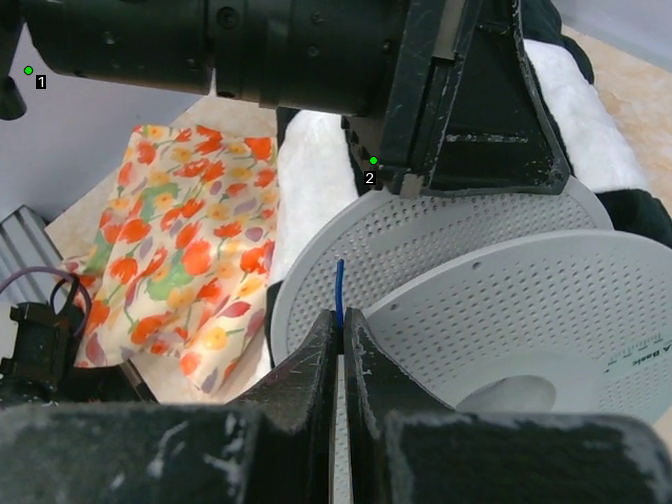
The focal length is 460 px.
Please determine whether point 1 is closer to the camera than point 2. No
